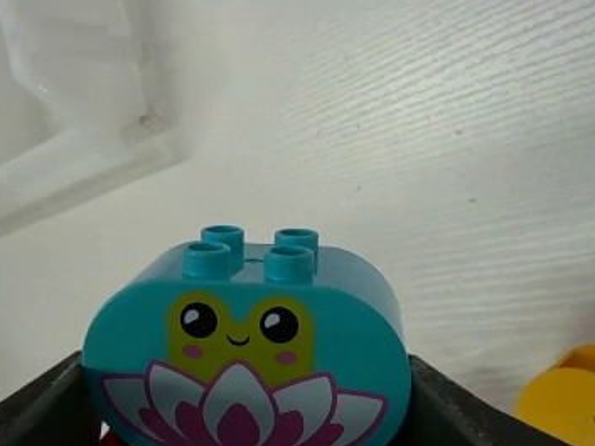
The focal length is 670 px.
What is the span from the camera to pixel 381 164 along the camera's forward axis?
10.69 inches

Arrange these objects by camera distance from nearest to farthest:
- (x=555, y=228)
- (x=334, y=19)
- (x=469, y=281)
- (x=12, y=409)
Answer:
1. (x=12, y=409)
2. (x=555, y=228)
3. (x=469, y=281)
4. (x=334, y=19)

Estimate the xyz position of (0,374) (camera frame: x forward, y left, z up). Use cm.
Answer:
(49.1, 23.0, -11.7)

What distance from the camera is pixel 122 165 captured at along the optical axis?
1.214ft

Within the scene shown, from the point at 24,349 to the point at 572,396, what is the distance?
38.5 cm

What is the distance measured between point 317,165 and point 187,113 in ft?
0.273

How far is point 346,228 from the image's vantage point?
285 millimetres

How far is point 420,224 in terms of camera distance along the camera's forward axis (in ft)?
0.867

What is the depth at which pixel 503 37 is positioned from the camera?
0.782 feet

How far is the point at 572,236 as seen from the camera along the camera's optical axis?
0.231 meters

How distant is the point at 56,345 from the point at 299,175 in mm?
239

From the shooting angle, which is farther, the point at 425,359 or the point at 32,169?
the point at 32,169

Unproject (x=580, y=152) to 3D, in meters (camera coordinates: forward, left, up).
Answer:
(0.227, -0.092, 0.023)

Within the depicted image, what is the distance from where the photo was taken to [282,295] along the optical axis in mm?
116

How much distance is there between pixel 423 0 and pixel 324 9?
4.4 centimetres

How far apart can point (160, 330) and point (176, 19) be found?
24.7cm

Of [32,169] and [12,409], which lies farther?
[32,169]

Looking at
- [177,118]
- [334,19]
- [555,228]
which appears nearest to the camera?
[555,228]

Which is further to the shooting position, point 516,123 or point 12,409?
point 516,123

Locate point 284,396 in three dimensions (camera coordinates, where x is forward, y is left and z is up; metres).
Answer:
(0.120, 0.003, -0.032)

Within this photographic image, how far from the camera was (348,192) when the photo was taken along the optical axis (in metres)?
0.282

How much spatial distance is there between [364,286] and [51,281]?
35.4 centimetres

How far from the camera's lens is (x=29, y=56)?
0.285 metres
